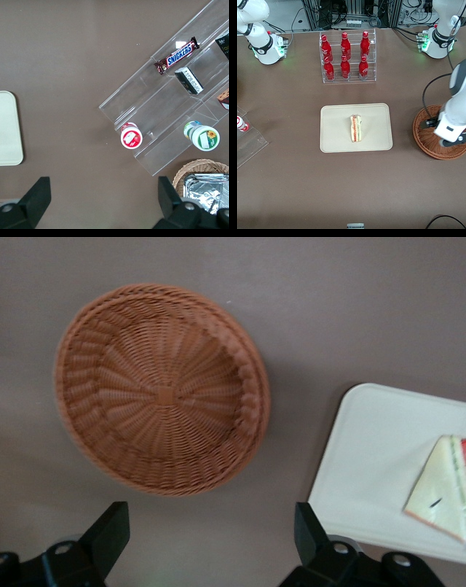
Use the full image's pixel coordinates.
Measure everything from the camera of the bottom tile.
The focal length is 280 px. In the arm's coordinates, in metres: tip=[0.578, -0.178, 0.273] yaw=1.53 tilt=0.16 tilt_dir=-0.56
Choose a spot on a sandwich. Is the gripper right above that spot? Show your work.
Sandwich: pixel (441, 485)
Where the gripper would land: (239, 398)
Error right in the picture ≈ 0.320 m
Error up in the picture ≈ -0.141 m
Picture right, in the arm's axes = (cos(yaw), sin(yaw)) = (cos(1.53), sin(1.53)) = (0.041, 0.999)
Picture up, in the arm's axes = (-sin(yaw), cos(yaw)) = (-0.999, 0.041)
Move = error right * picture right + error up * picture up = 0.320 * (0.041, 0.999) + (-0.141) * (-0.999, 0.041) = (0.154, 0.314) m
Target = tip + move = (0.578, -0.178) + (0.154, 0.314) = (0.732, 0.136) m
Length of the move = sqrt(0.154^2 + 0.314^2) = 0.350 m
Lined up (within 0.02 m)? 0.350 >= 0.02, so no
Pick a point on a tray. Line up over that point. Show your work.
Tray: pixel (371, 457)
Where the gripper would land: (239, 398)
Error right in the picture ≈ 0.205 m
Error up in the picture ≈ -0.095 m
Picture right, in the arm's axes = (cos(yaw), sin(yaw)) = (cos(1.53), sin(1.53)) = (0.041, 0.999)
Picture up, in the arm's axes = (-sin(yaw), cos(yaw)) = (-0.999, 0.041)
Move = error right * picture right + error up * picture up = 0.205 * (0.041, 0.999) + (-0.095) * (-0.999, 0.041) = (0.103, 0.201) m
Target = tip + move = (0.578, -0.178) + (0.103, 0.201) = (0.681, 0.023) m
Length of the move = sqrt(0.103^2 + 0.201^2) = 0.226 m
Lined up to begin with (within 0.02 m)? 0.226 >= 0.02, so no
